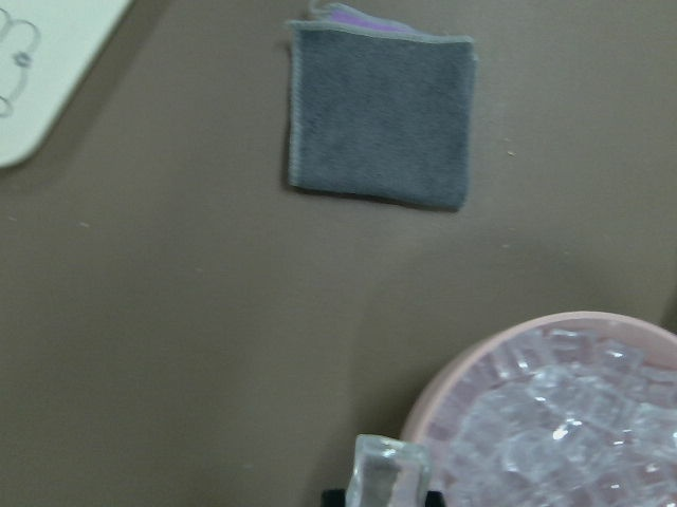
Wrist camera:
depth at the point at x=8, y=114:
12.0 inches.
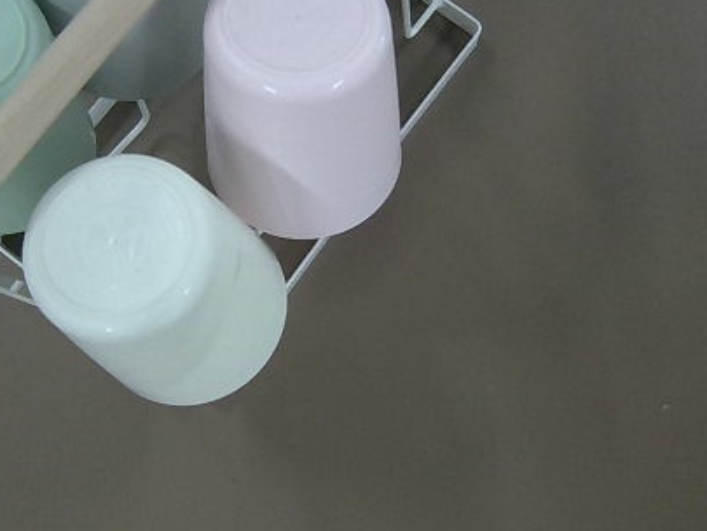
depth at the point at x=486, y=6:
16.2 inches.
